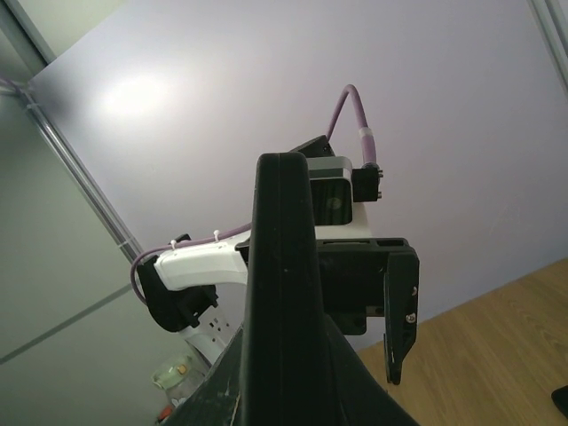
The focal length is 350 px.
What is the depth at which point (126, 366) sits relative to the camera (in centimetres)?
99.0

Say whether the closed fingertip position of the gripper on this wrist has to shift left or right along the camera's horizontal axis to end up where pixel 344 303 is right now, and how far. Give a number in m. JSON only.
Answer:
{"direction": "right", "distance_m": 0.042}

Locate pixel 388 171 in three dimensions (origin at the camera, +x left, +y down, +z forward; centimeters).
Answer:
(-22.8, -9.5, 77.1)

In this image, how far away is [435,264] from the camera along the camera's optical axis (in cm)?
80.9

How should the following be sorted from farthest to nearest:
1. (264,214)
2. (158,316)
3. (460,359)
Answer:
1. (460,359)
2. (158,316)
3. (264,214)

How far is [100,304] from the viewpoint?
948mm

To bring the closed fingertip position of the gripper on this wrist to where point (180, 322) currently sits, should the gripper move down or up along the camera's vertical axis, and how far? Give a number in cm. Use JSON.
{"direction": "down", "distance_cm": 12.9}

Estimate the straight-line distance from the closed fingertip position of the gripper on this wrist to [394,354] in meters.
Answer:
0.109

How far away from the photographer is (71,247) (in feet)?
2.966

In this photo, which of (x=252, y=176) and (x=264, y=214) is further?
(x=252, y=176)

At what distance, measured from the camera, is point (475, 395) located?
21.83 inches

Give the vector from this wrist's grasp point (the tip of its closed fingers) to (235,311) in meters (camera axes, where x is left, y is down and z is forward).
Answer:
(0.127, 0.213, 0.788)

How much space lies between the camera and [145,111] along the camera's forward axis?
2.583ft

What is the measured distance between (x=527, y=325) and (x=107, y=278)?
96.0cm

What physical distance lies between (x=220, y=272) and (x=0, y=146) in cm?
77.7

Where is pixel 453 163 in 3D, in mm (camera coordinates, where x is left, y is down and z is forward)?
(-367, -111, 753)

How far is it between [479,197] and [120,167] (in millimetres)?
831

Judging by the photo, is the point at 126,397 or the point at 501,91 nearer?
the point at 501,91

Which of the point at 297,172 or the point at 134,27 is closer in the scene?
the point at 297,172

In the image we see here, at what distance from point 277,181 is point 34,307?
45.34 inches

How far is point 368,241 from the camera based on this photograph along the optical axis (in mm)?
255

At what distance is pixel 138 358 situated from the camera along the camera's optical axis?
0.980m

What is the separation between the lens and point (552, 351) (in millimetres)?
550

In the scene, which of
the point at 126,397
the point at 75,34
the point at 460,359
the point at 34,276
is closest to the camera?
the point at 460,359

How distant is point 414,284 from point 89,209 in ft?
2.866

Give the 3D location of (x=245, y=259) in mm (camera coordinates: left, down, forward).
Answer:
(45, 51, 392)

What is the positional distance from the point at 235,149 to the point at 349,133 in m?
0.256
